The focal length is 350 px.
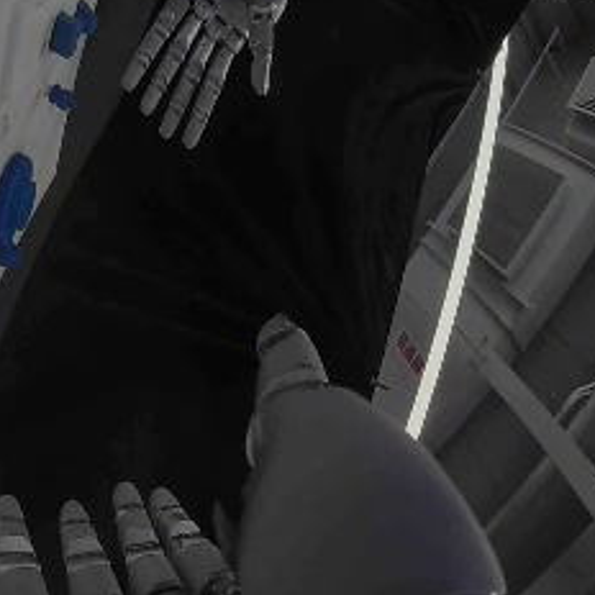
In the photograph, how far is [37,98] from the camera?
0.22 metres

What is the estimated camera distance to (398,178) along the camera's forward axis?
1418 millimetres

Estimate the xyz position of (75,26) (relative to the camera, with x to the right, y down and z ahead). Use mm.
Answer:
(-147, -163, 194)

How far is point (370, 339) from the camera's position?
1.52 metres

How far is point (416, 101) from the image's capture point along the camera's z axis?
1343mm

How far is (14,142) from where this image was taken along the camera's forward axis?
20.7 cm

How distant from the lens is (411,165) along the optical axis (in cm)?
146.0

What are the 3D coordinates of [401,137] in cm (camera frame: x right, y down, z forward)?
(42.1, -52.7, 136.2)

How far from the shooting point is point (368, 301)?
143.4 centimetres

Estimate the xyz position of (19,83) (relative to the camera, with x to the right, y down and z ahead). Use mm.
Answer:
(-177, -127, 175)

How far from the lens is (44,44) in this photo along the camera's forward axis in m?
0.19

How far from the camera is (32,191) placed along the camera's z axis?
0.795 ft
